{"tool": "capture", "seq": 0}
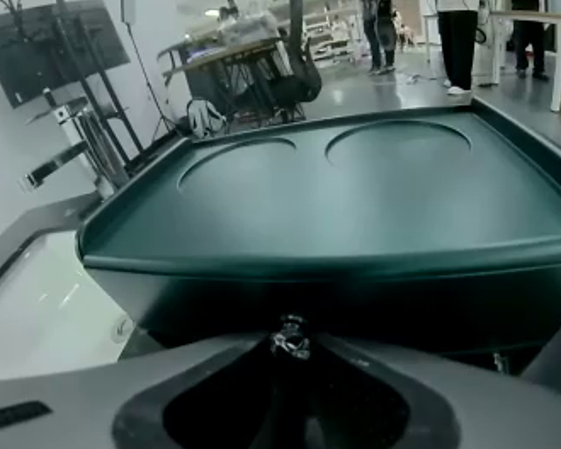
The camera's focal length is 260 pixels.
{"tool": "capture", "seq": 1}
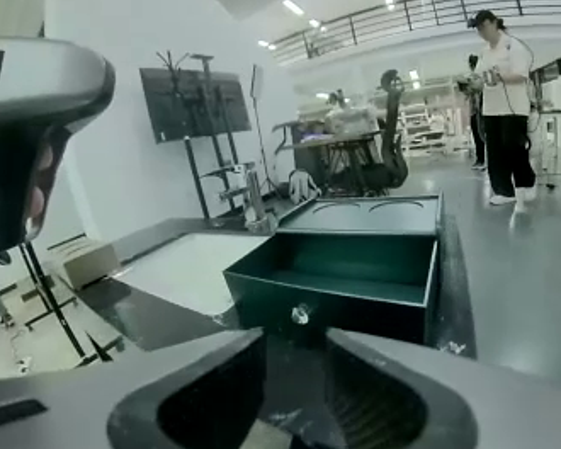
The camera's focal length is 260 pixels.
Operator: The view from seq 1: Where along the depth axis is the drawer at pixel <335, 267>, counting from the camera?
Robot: 0.366 m.
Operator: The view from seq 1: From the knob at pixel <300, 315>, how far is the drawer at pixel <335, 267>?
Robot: 0.127 m.
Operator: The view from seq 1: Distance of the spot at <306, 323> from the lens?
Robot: 0.262 m.
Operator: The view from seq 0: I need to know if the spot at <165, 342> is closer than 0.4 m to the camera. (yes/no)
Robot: Yes.
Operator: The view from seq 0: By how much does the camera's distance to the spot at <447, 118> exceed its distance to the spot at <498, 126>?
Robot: 0.031 m.
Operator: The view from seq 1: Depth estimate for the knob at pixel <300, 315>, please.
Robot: 0.259 m.
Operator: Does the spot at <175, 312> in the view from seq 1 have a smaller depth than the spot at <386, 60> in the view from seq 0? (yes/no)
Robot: Yes.
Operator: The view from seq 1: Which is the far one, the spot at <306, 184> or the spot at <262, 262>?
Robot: The spot at <306, 184>.
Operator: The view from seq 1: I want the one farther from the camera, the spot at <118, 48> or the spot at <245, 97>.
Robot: The spot at <245, 97>.
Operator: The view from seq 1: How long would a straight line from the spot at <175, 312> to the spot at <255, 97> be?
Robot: 3.042 m.
